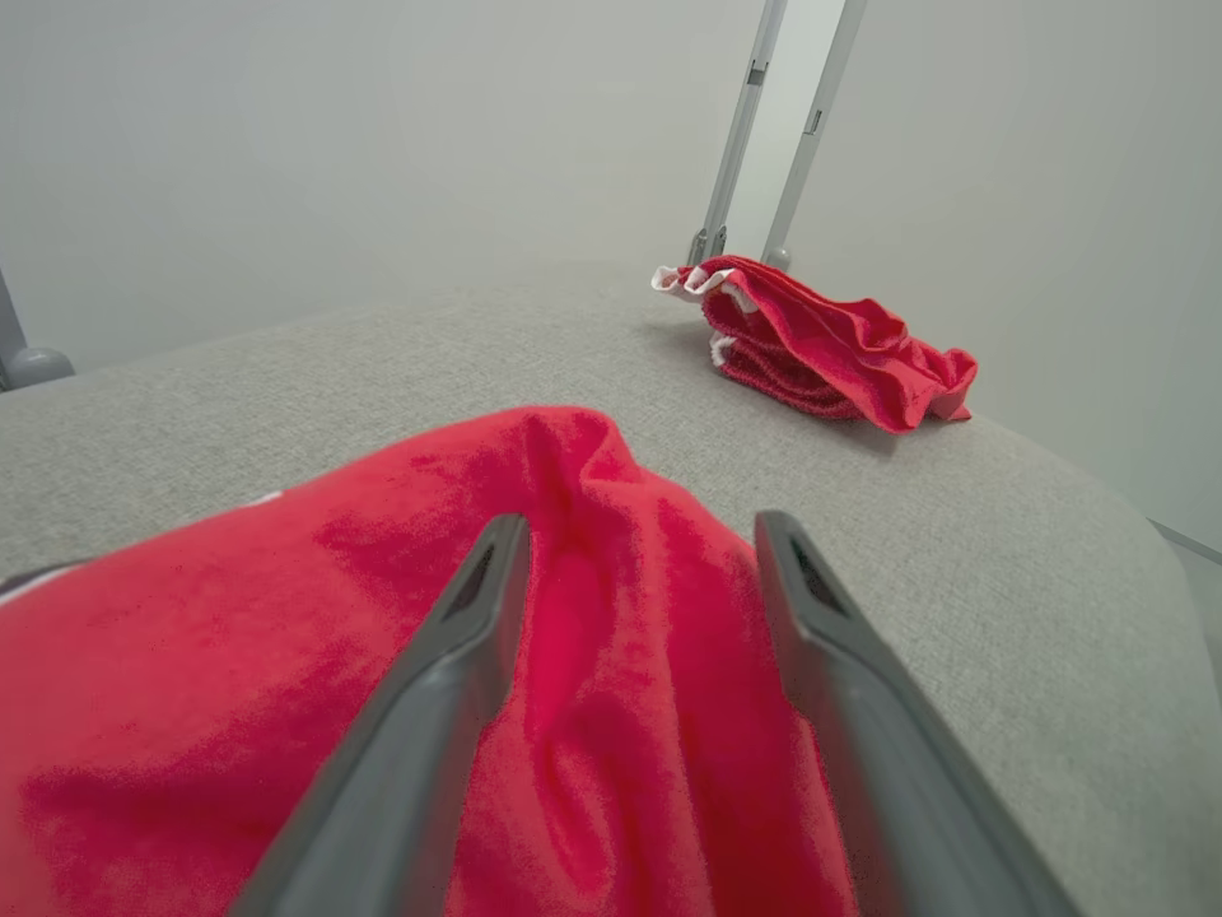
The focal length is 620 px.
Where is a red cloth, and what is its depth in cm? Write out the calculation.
Position in the image: (829, 354)
Opposite edges: (792, 405), (827, 299)
Size in pixels = √((827 - 792)² + (405 - 299)²) = 112 px
True size ≈ 5.6 cm
Depth = focal length × true size / size in pixels = 620 × 5.6 / 112 = 31.0 cm
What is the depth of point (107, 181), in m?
0.44
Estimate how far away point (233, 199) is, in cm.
52.2
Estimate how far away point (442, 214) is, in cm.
70.6
